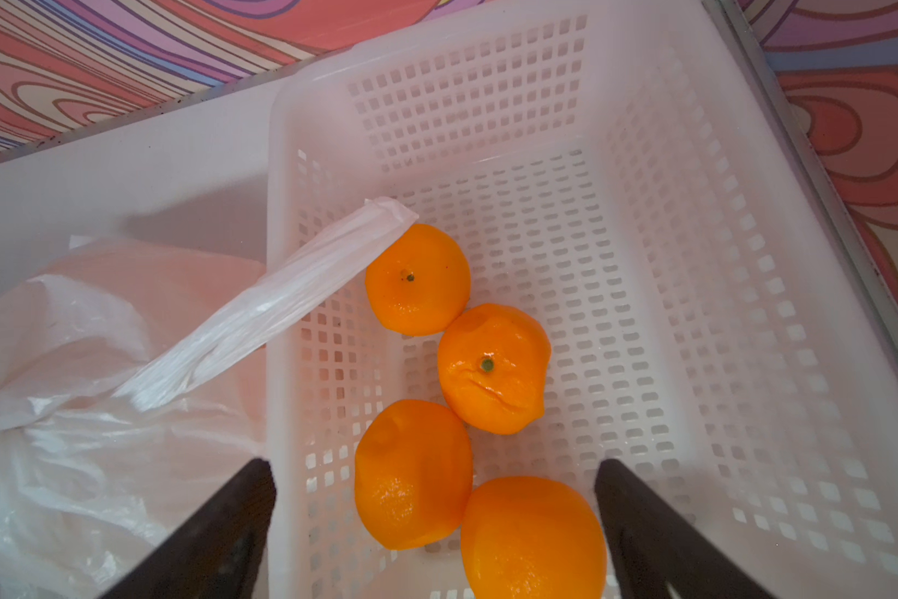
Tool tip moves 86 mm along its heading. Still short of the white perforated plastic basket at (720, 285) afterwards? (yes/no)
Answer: Yes.
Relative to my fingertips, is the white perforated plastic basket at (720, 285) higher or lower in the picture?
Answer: Higher.
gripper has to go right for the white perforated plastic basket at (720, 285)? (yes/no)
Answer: Yes.
